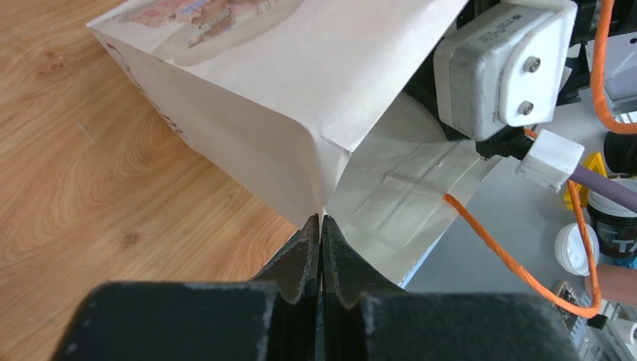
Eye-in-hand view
Q: Is the spot at (x=560, y=26) located more distant from the camera compared to the spot at (x=35, y=89)?
A: no
Q: Is the spot at (x=568, y=39) located more distant from the camera compared to the spot at (x=31, y=264)?
A: no
Q: Is the spot at (x=617, y=293) located more distant from the camera compared to the spot at (x=164, y=175)?
A: yes
Q: distance camera the spot at (x=345, y=96)
I need it in meters.
A: 0.088
